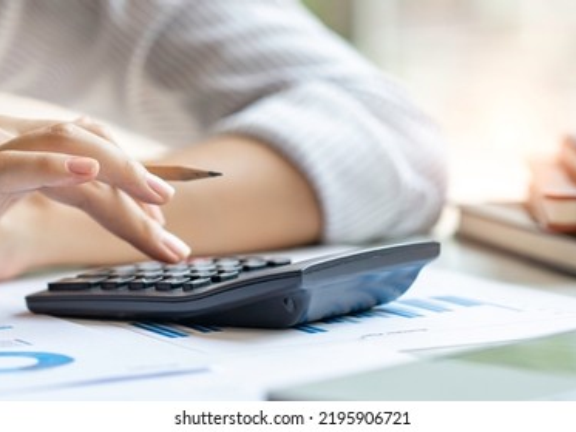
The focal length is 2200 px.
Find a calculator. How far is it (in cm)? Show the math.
Position in the image: (240, 287)
Edges: (30, 303), (437, 253)
Size in the image = √((437 − 30)² + (303 − 253)²) = 410 px
Actual size ≈ 17.4 cm
Depth = focal length × actual size ÷ size in the image = 2200 × 17.4 ÷ 410 = 93.4 cm
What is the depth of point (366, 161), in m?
1.279
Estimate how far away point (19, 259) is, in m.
1.119
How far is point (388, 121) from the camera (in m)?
1.326
